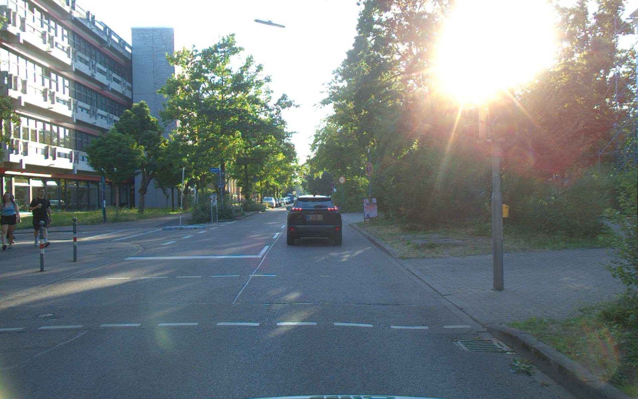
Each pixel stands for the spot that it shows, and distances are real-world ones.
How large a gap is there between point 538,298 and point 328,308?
305 cm

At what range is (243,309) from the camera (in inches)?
296

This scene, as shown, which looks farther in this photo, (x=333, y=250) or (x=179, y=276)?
(x=333, y=250)

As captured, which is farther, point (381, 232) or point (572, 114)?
point (572, 114)

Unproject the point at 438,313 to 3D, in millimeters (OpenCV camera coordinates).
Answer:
(1541, 1512, 7262)

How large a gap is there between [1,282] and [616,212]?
416 inches

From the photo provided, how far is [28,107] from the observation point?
40.0m

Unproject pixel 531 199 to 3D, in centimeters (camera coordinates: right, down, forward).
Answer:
(634, 9, 1640)

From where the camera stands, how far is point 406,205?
2038cm

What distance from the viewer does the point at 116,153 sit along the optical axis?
34724 millimetres

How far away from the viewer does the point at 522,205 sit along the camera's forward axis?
56.4 feet

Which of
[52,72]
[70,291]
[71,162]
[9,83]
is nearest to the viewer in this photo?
[70,291]

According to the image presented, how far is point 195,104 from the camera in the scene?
37.2 m

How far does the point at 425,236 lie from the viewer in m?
16.8

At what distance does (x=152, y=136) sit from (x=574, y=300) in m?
36.5

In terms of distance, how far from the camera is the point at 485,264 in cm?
1185

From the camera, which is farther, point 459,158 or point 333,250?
point 459,158

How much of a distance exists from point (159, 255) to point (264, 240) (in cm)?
501

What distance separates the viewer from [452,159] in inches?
682

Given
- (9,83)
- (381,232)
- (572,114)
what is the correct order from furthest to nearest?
(9,83) → (572,114) → (381,232)

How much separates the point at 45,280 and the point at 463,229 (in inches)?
509

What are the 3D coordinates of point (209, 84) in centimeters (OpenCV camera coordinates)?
(-797, -737, 3729)

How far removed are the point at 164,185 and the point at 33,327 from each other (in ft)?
186
